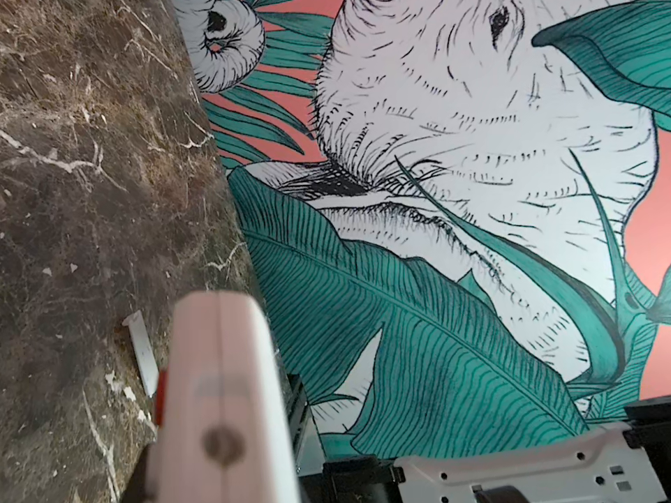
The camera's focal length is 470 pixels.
Would you say point (629,398) sits under 200 cm away from the camera? Return JSON.
Answer: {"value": true}
From this vantage point, how far off is point (426,188) (cm)? Return JSON.
Answer: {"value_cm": 82}
Find the real distance, not the image one, between point (401,116) and point (309,379). In cm, please. Return JSON.
Answer: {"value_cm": 45}
How far away from the viewer does point (536,188) sit (cm)? Return JSON.
Answer: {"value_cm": 81}
